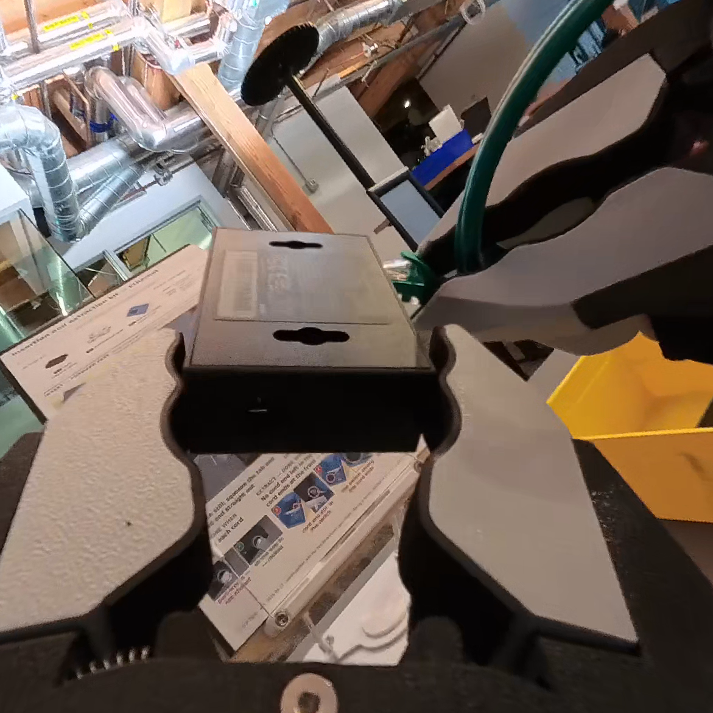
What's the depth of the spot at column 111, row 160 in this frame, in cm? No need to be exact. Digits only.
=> 329
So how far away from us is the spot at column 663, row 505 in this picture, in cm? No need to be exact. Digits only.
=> 44
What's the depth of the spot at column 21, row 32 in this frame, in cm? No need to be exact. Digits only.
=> 245
